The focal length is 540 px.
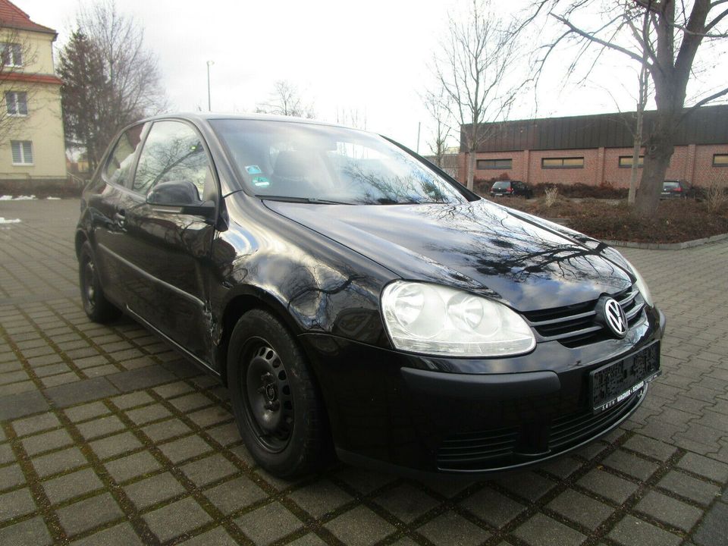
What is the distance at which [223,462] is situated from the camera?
2439mm

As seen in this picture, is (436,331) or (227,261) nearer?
(436,331)

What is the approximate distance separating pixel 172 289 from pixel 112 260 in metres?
1.13

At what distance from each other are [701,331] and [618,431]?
8.22ft

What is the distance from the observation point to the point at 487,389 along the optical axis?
177 cm

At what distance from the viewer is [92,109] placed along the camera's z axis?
3316cm

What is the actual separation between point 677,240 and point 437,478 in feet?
35.3

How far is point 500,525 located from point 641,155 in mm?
40497

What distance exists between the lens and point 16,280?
6406 millimetres

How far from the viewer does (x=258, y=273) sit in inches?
89.0

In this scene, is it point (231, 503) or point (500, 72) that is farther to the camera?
point (500, 72)

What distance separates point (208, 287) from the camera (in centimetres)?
258

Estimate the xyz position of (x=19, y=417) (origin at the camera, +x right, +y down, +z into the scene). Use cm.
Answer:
(-184, 77, 287)

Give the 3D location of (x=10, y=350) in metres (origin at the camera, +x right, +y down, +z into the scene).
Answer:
(-2.59, 0.57, 3.93)

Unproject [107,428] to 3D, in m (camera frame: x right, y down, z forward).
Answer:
(-1.31, 0.79, 2.75)

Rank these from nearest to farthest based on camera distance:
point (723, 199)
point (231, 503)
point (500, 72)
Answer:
point (231, 503), point (723, 199), point (500, 72)

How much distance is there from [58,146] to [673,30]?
124ft

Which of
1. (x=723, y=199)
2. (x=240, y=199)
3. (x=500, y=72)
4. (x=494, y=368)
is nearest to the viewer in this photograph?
(x=494, y=368)

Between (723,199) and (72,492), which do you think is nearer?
(72,492)

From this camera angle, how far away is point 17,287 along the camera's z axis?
239 inches

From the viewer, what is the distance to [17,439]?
8.63 feet

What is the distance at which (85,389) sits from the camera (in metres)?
3.23

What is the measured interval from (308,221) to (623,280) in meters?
1.46
